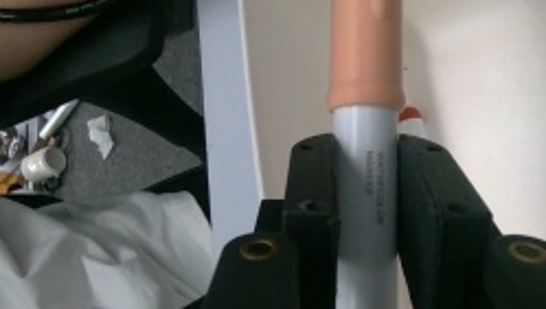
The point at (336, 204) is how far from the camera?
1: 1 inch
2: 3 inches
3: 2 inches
2
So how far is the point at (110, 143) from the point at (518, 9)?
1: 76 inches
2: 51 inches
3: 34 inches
2
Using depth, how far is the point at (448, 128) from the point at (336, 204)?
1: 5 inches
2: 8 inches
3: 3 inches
2
